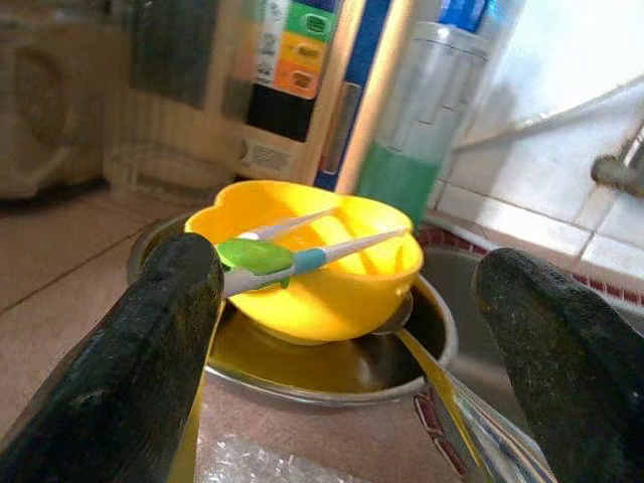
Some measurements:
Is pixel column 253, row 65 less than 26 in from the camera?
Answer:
Yes.
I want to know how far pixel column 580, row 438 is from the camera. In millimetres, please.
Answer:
66 mm.
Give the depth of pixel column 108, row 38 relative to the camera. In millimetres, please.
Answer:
241 mm.
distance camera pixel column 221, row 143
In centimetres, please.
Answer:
31.6 cm.
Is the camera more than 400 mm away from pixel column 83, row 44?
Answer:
No.
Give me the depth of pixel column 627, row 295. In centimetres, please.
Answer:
44.2 cm.
